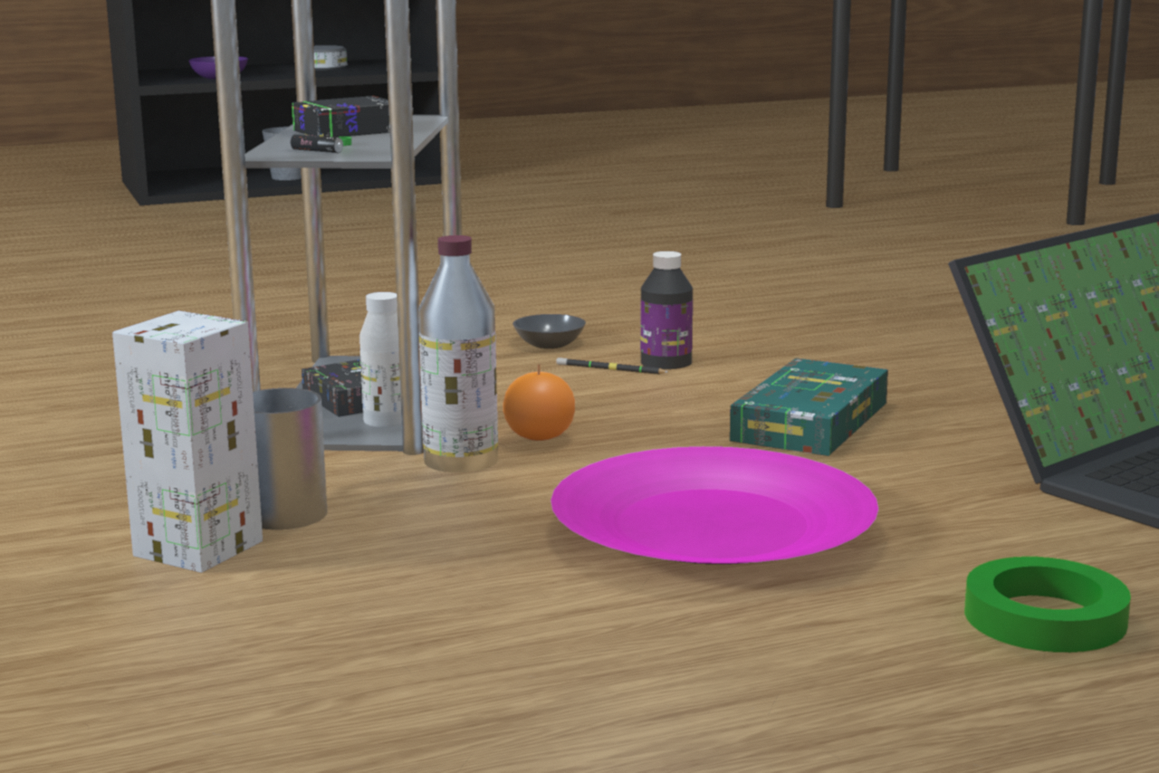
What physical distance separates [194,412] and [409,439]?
0.320 m

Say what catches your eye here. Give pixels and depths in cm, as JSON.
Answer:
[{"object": "plate", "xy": [714, 504], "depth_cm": 140.8}]

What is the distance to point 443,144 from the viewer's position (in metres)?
1.767

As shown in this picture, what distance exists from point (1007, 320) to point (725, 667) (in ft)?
1.686

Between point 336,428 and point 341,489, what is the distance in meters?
0.154

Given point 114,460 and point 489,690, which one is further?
point 114,460

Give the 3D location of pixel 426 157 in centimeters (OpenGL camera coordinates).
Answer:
(-27.7, 41.5, -302.3)

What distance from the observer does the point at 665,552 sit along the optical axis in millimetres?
1307

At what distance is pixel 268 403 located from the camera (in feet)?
4.620

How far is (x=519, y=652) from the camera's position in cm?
115.0

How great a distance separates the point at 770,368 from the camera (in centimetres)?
181.1

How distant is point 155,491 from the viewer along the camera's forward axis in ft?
4.223

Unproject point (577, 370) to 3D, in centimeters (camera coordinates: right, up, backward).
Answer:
(-0.2, 1.7, -181.0)

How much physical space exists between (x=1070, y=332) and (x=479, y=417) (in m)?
0.545

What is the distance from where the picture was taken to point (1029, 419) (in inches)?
57.17

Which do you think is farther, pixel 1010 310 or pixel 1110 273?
pixel 1110 273

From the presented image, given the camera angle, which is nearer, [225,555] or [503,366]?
[225,555]

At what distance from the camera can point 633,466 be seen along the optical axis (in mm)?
1459
